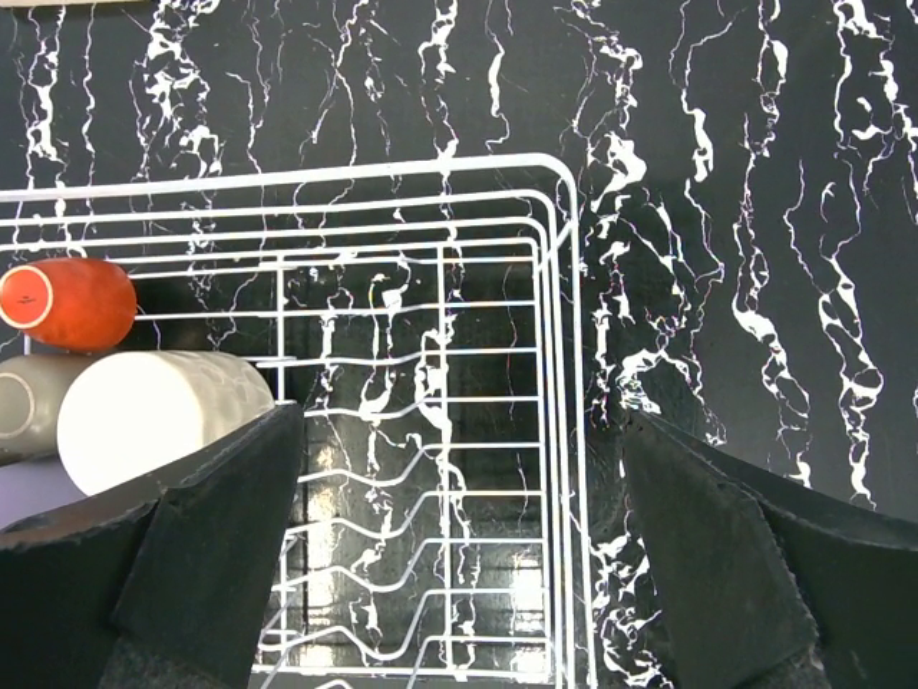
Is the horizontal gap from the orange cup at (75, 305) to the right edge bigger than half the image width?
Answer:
Yes.
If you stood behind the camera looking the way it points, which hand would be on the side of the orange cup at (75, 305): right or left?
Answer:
Left.
